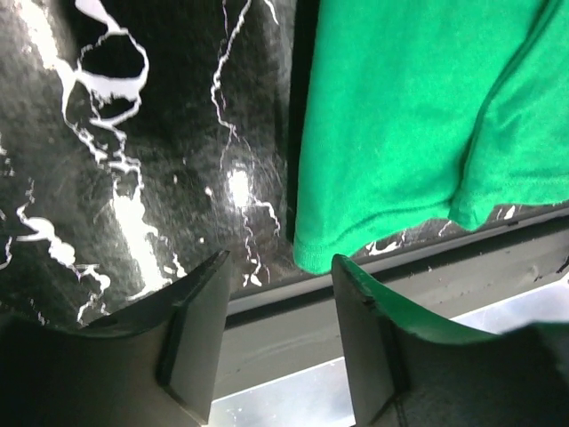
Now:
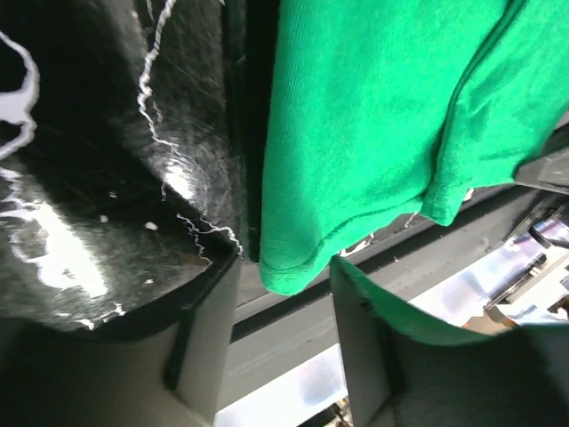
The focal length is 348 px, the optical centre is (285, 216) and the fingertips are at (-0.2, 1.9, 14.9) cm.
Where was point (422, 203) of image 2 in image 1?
[450, 208]
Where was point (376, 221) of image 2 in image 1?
[404, 220]
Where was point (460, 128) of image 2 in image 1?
[487, 139]
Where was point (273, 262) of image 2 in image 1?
[303, 238]
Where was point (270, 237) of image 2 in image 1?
[302, 215]
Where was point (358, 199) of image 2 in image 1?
[386, 196]
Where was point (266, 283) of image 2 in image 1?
[297, 259]
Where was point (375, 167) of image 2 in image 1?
[403, 168]
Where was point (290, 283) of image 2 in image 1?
[318, 261]
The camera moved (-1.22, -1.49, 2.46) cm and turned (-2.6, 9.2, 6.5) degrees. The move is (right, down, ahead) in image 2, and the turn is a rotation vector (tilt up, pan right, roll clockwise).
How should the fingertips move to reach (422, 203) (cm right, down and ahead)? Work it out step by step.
In image 1: (450, 208)
Lens distortion: small
Corrected for the turn = (450, 208) rotated by (2.6, -9.2, -6.5) degrees = (384, 179)
Parallax in x = 384 − 422 = -38 px
Pixels from centre = 384 − 285 = 99 px
Depth = (focal length × move right − pixels from centre × move ahead) / parallax = (348 × (-1.22) − 99 × 2.46) / (-38) = (-424.56 − 243.54) / (-38) = -668.1 / (-38) = 17.6 cm
Right of the camera = (x − centre x) × depth / focal length = (422 − 285) × 17.6 / 348 = 6.9 cm
Down from the camera = (y − centre y) × depth / focal length = (203 − 216) × 17.6 / 348 = -0.7 cm
Offset = (right, down, depth) − fingertips = (6.9, -0.7, 17.6) − (-0.2, 1.9, 14.9) = (7.1, -2.6, 2.7) cm
Would the fingertips close on that exact spot? no
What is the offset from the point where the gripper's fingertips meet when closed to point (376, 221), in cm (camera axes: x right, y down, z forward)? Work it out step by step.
In image 1: (404, 220)
Lens distortion: small
Corrected for the turn = (404, 220) rotated by (2.6, -9.2, -6.5) degrees = (343, 194)
Parallax in x = 343 − 376 = -33 px
Pixels from centre = 343 − 285 = 58 px
Depth = (focal length × move right − pixels from centre × move ahead) / parallax = (348 × (-1.22) − 58 × 2.46) / (-33) = (-424.56 − 142.68) / (-33) = -567.24 / (-33) = 17.2 cm
Right of the camera = (x − centre x) × depth / focal length = (376 − 285) × 17.2 / 348 = 4.5 cm
Down from the camera = (y − centre y) × depth / focal length = (221 − 216) × 17.2 / 348 = 0.2 cm
Offset = (right, down, depth) − fingertips = (4.5, 0.2, 17.2) − (-0.2, 1.9, 14.9) = (4.7, -1.7, 2.3) cm
Would the fingertips close on that exact spot? no
